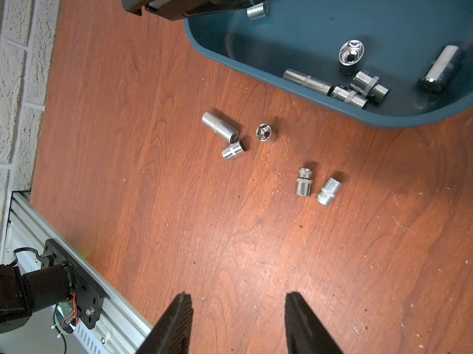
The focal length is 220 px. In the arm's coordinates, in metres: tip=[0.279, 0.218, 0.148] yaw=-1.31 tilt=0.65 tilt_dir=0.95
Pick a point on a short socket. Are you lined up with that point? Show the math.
Short socket: pixel (330, 190)
Going straight down, the gripper lands at: (302, 241)
Error right in the picture ~ 0.027 m
Error up in the picture ~ 0.049 m
Picture right, in the arm's axes = (cos(yaw), sin(yaw)) = (cos(-1.31), sin(-1.31)) = (0.258, -0.966)
Picture up, in the arm's axes = (-sin(yaw), cos(yaw)) = (0.966, 0.258)
Move = error right * picture right + error up * picture up = 0.027 * (0.258, -0.966) + 0.049 * (0.966, 0.258) = (0.054, -0.013) m
Target = tip + move = (0.279, 0.218) + (0.054, -0.013) = (0.333, 0.205) m
Length of the move = sqrt(0.054**2 + (-0.013)**2) = 0.056 m
Lined up (within 0.02 m)? 0.056 >= 0.02, so no
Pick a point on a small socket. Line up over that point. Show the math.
Small socket: pixel (265, 132)
Going straight down, the gripper lands at: (302, 241)
Error right in the picture ~ -0.035 m
Error up in the picture ~ 0.105 m
Picture right, in the arm's axes = (cos(yaw), sin(yaw)) = (cos(-1.31), sin(-1.31)) = (0.258, -0.966)
Picture up, in the arm's axes = (-sin(yaw), cos(yaw)) = (0.966, 0.258)
Move = error right * picture right + error up * picture up = -0.035 * (0.258, -0.966) + 0.105 * (0.966, 0.258) = (0.092, 0.061) m
Target = tip + move = (0.279, 0.218) + (0.092, 0.061) = (0.371, 0.279) m
Length of the move = sqrt(0.092**2 + 0.061**2) = 0.110 m
Lined up before the move (within 0.02 m)? 0.110 >= 0.02, so no
